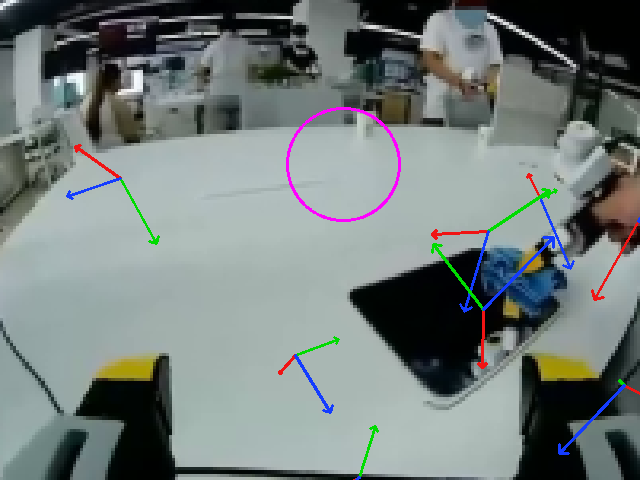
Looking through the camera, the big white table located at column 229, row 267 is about 15.2 inches away.
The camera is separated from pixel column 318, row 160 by 32.4 inches.
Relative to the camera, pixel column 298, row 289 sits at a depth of 13.9 inches.
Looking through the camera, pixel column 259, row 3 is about 175.0 inches away.
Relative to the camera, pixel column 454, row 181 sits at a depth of 27.8 inches.
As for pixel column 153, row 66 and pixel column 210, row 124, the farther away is pixel column 153, row 66.
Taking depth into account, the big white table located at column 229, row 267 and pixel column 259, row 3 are 240.0 inches apart.
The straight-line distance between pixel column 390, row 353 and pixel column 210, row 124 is 101.3 inches.
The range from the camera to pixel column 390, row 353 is 10.7 inches.
